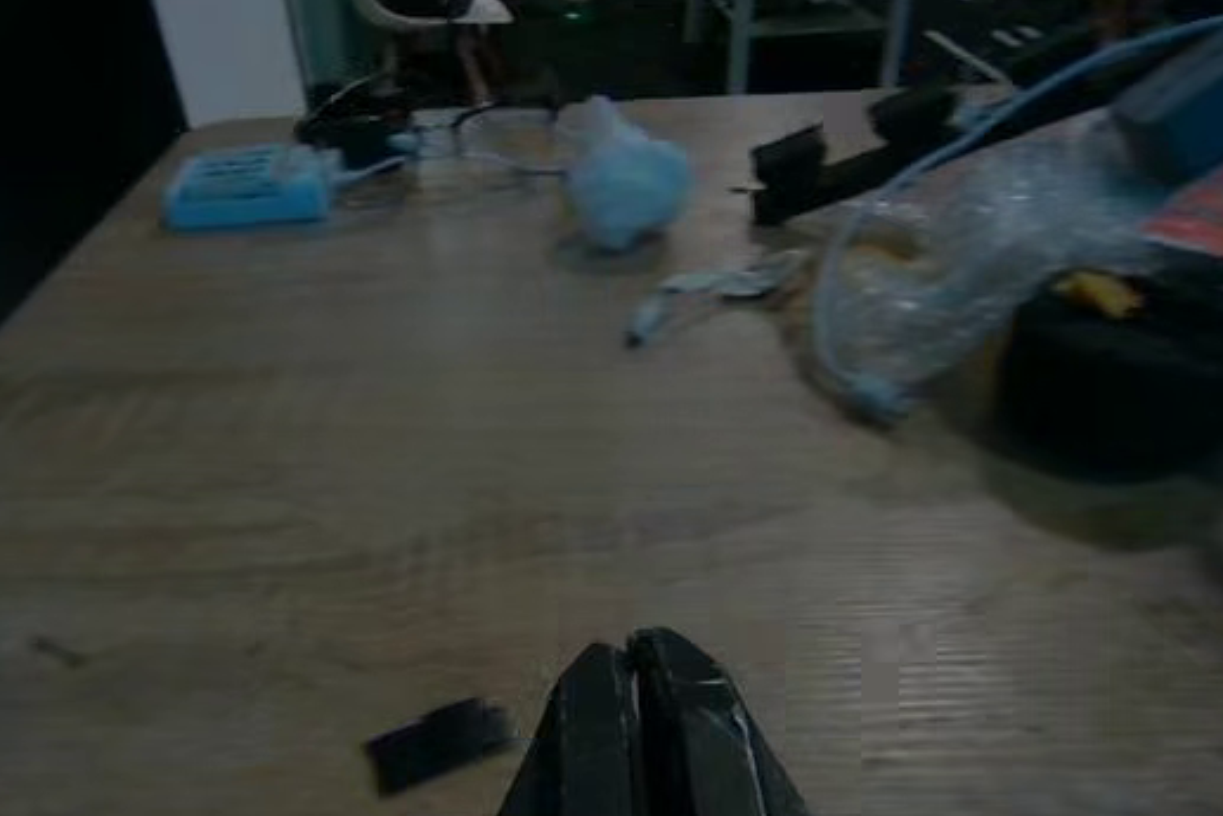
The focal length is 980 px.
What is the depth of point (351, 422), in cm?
35.5
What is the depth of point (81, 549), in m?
0.31
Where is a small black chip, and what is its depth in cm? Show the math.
Location: (441, 746)
Opposite edges: (369, 771), (507, 715)
Size in the image = √((507 - 369)² + (771 - 715)²) = 149 px
Physical size ≈ 3.6 cm
Distance from the camera = focal length × physical size / size in the image = 980 × 3.6 / 149 = 23.7 cm
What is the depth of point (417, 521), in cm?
30.6
